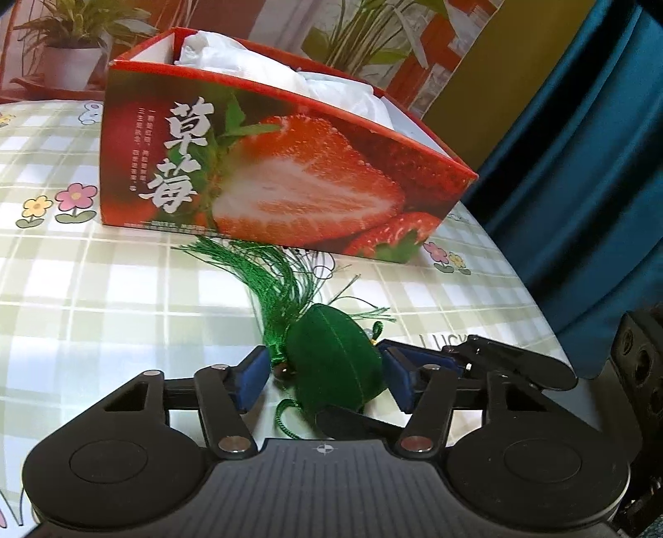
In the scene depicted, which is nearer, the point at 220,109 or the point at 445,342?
the point at 220,109

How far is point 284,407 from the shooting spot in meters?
0.162

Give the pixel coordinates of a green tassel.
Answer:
[265, 269]

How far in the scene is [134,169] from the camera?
161mm

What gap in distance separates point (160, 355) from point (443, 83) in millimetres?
645

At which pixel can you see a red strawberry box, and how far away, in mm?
(290,174), 199 mm

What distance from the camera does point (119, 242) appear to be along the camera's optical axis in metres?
0.183

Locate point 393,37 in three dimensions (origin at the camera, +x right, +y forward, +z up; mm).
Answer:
(120, 417, 419)

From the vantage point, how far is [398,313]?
261mm

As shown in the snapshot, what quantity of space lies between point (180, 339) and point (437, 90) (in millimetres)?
622

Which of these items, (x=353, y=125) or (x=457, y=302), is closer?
(x=353, y=125)

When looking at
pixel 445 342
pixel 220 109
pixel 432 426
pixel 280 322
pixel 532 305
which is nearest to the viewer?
pixel 432 426

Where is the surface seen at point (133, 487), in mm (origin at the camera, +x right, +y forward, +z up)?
(-36, 38, -40)

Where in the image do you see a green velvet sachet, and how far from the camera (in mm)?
[332,364], 134 mm

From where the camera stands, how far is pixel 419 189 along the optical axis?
0.239 m

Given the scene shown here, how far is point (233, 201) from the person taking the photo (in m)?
0.204

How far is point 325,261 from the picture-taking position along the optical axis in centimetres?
26.4

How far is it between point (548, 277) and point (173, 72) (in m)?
0.627

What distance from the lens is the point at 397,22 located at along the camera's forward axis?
1.289ft

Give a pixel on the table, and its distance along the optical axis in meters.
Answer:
[83, 290], 0.148 meters

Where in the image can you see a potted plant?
[71,54]

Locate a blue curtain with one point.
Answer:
(589, 166)

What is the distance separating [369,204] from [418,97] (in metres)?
0.436
